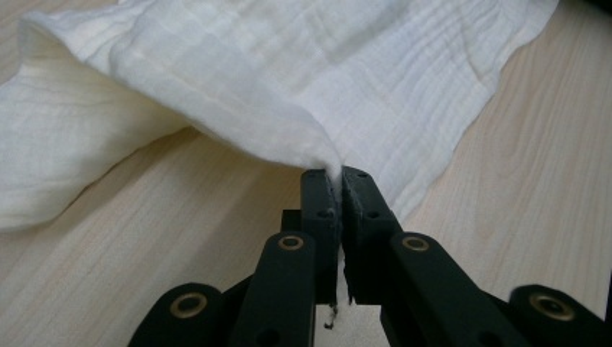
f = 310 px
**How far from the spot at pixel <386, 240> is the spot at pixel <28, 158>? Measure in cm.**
11.0 cm

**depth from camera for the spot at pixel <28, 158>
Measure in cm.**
9.7 cm

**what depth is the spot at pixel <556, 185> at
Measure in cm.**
16.9 cm

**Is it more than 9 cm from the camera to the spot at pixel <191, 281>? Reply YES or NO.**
YES

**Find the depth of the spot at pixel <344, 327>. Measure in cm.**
11.8 cm

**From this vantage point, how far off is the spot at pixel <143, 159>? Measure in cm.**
13.6 cm

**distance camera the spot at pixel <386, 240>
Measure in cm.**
7.7 cm

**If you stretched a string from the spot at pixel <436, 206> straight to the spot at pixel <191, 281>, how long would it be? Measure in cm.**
11.6 cm

